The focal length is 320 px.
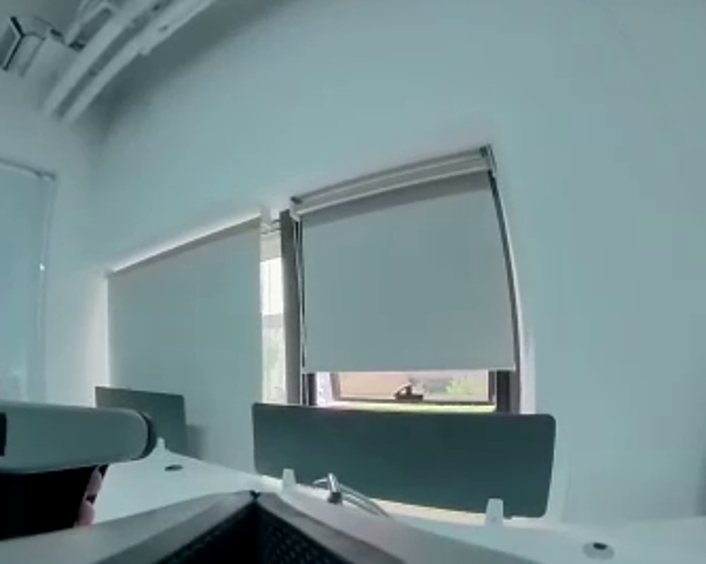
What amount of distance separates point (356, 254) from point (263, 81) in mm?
902

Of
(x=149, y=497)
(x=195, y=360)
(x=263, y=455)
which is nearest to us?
(x=149, y=497)

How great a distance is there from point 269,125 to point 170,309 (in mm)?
978

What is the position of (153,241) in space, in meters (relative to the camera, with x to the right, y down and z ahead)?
(-0.995, -0.240, 1.427)

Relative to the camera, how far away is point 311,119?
117.2 cm

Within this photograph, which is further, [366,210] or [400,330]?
[366,210]

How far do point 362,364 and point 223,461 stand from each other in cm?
73.2

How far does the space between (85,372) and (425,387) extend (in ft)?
6.442

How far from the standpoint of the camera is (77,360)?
1.438 meters

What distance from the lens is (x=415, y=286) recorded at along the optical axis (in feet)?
3.580

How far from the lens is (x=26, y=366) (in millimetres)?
1153

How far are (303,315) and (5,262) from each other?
1.762m

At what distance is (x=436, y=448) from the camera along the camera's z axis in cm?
71.0

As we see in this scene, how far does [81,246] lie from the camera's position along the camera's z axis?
1.613 meters

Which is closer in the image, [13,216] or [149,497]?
[149,497]

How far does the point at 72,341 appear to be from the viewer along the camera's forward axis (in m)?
1.441

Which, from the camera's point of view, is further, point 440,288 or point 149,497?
point 440,288

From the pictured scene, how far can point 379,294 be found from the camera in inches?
44.40

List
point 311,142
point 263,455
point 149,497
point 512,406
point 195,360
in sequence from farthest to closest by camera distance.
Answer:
1. point 195,360
2. point 311,142
3. point 512,406
4. point 263,455
5. point 149,497

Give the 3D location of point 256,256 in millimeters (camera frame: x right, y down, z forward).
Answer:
(-385, -111, 1270)

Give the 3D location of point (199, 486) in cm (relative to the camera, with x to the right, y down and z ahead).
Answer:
(-44.0, 61.9, 75.8)

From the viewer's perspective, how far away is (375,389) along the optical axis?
4.562ft

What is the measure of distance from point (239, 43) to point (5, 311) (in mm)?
1962
